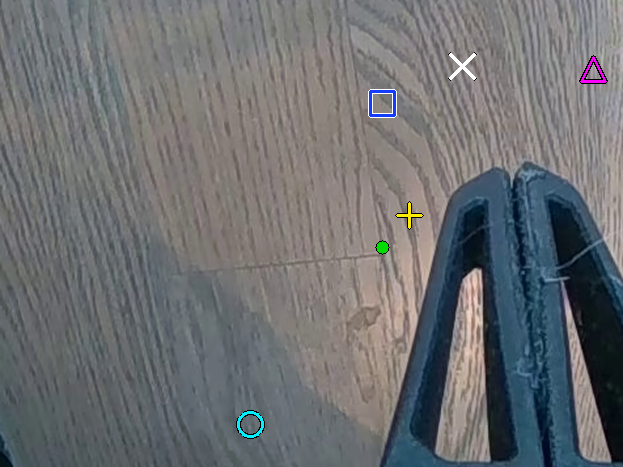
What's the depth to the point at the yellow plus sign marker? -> 46.8 cm.
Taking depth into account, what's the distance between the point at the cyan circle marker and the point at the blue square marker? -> 22.5 cm.
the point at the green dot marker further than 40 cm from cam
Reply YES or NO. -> YES.
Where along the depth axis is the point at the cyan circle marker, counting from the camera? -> 54.2 cm.
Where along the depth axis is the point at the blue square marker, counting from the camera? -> 44.6 cm.
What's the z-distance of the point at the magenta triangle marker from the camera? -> 41.9 cm.
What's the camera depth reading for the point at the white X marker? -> 43.0 cm.
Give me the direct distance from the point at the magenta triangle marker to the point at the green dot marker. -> 15.2 cm.
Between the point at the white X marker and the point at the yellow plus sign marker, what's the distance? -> 8.9 cm.
